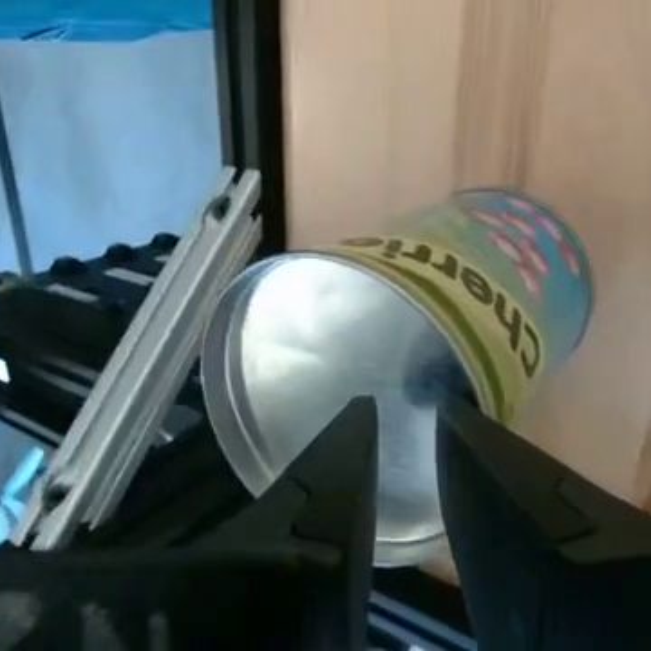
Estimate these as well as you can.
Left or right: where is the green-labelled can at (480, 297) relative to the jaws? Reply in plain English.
Right, that's it.
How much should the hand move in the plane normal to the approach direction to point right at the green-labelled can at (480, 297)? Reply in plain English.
Go 1.2 cm to the right and 2.1 cm up.
